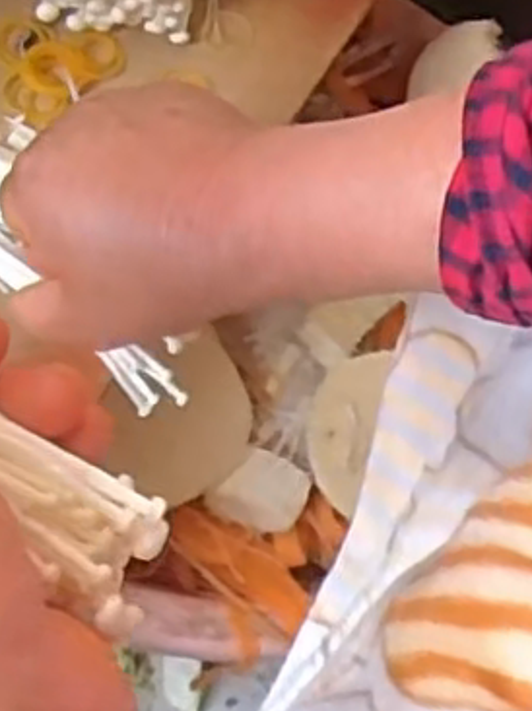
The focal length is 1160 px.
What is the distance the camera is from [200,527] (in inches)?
21.50

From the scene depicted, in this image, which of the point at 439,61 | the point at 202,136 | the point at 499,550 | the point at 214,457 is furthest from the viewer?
the point at 439,61

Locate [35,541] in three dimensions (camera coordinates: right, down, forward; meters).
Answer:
(-0.049, 0.039, 0.245)

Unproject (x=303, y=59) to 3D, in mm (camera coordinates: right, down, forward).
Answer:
(17, -133, 513)

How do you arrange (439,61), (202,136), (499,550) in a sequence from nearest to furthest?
(499,550), (202,136), (439,61)

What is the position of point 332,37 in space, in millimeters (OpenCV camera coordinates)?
(31, -145, 522)

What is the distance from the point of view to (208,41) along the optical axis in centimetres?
50.0

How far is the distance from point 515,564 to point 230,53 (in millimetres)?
273

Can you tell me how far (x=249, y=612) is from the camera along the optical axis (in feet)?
1.734

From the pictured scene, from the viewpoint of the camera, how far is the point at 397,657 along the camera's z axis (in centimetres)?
31.6

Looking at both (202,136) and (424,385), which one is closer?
(202,136)

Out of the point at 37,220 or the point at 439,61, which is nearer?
the point at 37,220

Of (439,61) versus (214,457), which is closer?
(214,457)

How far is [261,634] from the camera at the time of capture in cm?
52.5

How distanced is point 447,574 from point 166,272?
0.404ft

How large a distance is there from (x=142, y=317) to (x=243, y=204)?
0.178ft

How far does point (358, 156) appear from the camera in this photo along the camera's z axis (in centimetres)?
34.0

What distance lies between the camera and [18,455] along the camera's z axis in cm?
24.7

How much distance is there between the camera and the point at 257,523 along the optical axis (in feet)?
1.812

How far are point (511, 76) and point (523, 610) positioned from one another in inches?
5.53

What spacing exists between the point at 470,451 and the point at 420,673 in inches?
5.53

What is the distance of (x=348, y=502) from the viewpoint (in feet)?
1.828

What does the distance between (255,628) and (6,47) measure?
276 millimetres
